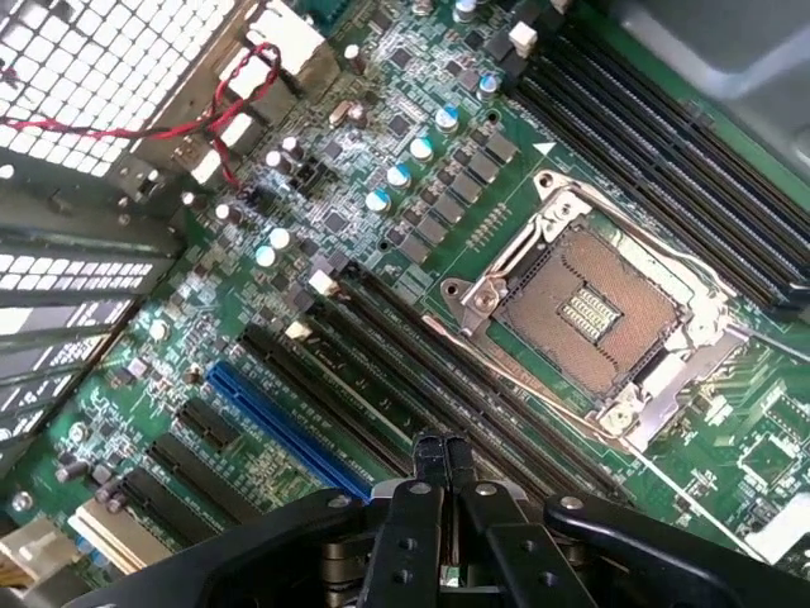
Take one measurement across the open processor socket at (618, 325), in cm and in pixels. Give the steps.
Physical span: about 8.6 cm
Opposite edges: (506, 245), (694, 380)
Span in pixels = sqrt((694 - 506)^2 + (380 - 245)^2) = 231 px
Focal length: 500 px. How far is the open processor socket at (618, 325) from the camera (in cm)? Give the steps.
Distance = focal length * physical span / span in pixels = 500 * 8.6 / 231 = 18.6 cm
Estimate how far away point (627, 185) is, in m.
0.188
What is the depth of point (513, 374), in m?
0.197
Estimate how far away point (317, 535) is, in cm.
9.4
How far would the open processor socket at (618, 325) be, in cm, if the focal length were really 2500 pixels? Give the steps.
Distance = focal length * physical span / span in pixels = 2500 * 8.6 / 231 = 93.1 cm
